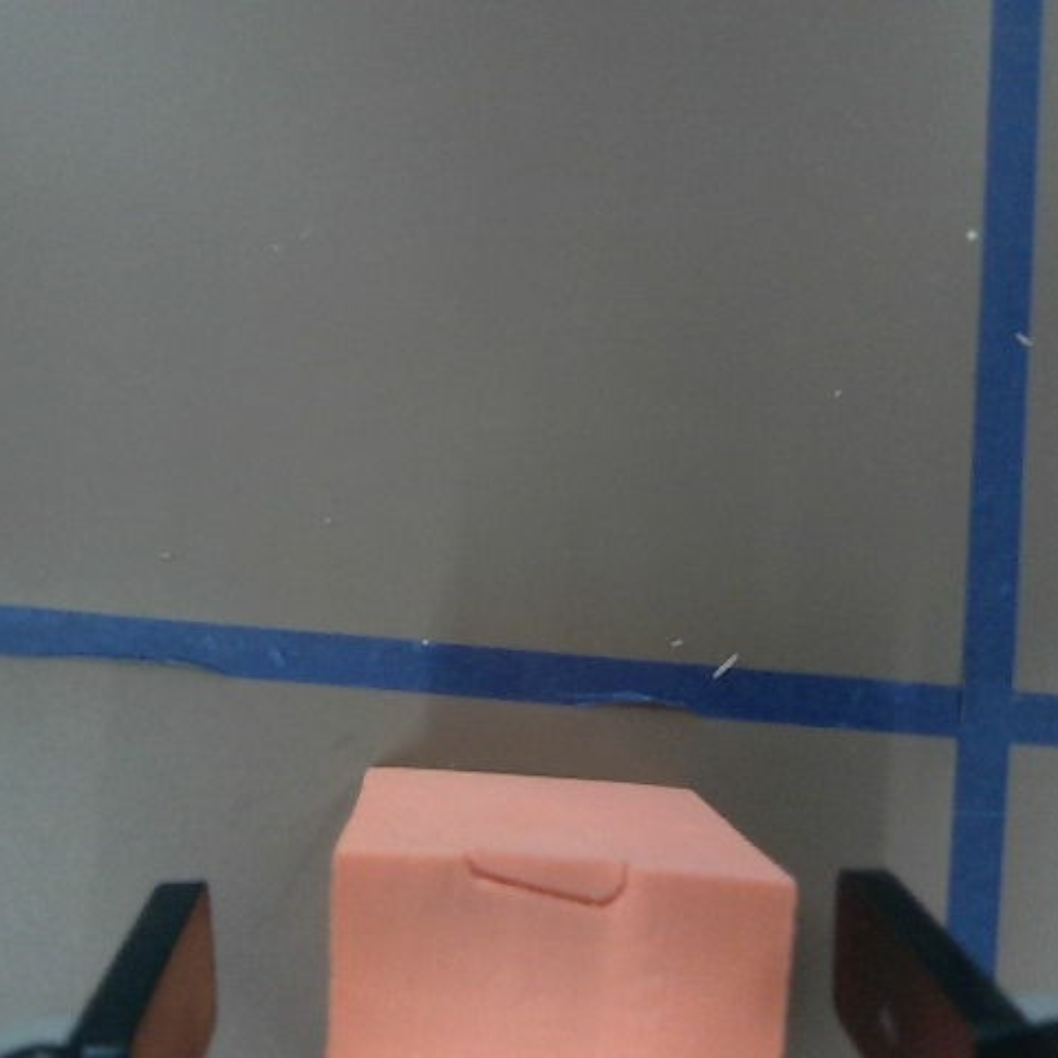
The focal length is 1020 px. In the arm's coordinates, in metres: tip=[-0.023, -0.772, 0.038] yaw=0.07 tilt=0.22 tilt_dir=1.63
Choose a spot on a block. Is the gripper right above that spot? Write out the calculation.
Block: at (527, 915)
Where the gripper would land: (517, 900)
Offset right in the image: about 0.000 m
Offset up in the image: about 0.005 m
Image right, in the arm's axes = (cos(yaw), sin(yaw)) = (cos(0.07), sin(0.07)) = (0.998, 0.070)
Image up, in the arm's axes = (-sin(yaw), cos(yaw)) = (-0.070, 0.998)
Move = offset right * image right + offset up * image up = 0.000 * (0.998, 0.070) + 0.005 * (-0.070, 0.998) = (0.000, 0.005) m
Target = tip + move = (-0.023, -0.772) + (0.000, 0.005) = (-0.023, -0.767) m
Distance to move = sqrt(0.000^2 + 0.005^2) = 0.005 m
Lined up (within 0.02 m)? 0.005 < 0.02, so yes
